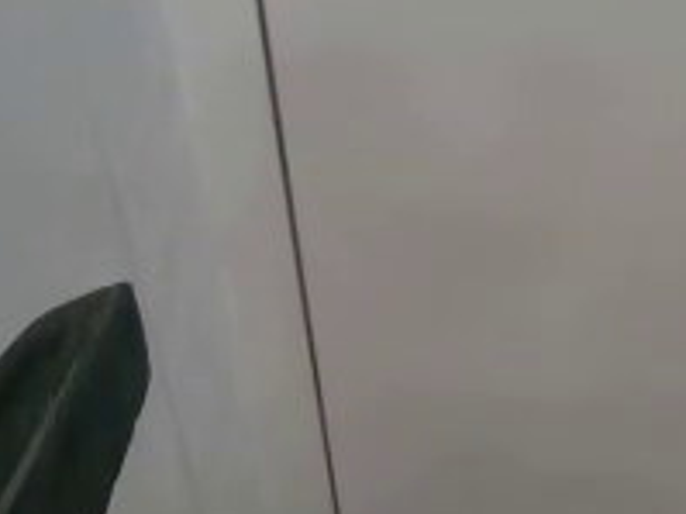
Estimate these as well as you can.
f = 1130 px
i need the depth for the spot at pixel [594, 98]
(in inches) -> 16.4 inches.
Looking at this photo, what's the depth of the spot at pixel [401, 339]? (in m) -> 0.500 metres.
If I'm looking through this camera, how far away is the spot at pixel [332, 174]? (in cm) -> 45.2 centimetres.
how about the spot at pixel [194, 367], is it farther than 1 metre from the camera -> No.
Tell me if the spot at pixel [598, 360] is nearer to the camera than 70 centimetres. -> Yes.
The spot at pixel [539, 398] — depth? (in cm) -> 51.3 centimetres.
